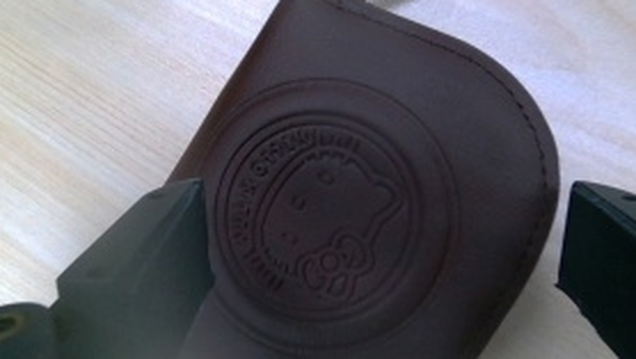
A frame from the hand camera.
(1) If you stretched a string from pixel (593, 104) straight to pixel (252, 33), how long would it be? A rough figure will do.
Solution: The distance is about 97 millimetres.
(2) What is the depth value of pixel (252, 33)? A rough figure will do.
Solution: Approximately 147 millimetres.
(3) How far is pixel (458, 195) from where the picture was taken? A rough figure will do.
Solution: Close to 110 millimetres.
